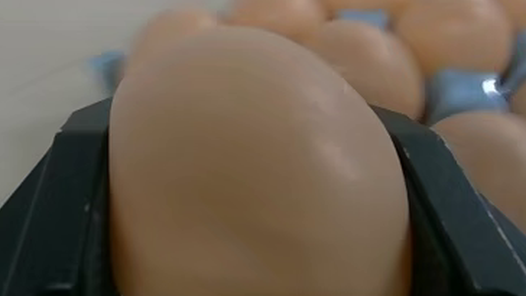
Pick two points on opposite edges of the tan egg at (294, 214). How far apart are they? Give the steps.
Actual size ≈ 3.5 cm
Opposite edges: (110, 214), (406, 214)
Apparent size = 406 − 110 = 296 px
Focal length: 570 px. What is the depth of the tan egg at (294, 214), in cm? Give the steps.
Distance from the camera = focal length × actual size ÷ apparent size = 570 × 3.5 ÷ 296 = 6.7 cm
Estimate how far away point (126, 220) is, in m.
0.068
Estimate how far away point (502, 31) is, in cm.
17.4
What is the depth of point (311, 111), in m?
0.068
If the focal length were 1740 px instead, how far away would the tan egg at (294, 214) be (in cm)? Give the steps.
Distance from the camera = focal length × actual size ÷ apparent size = 1740 × 3.5 ÷ 296 = 20.6 cm
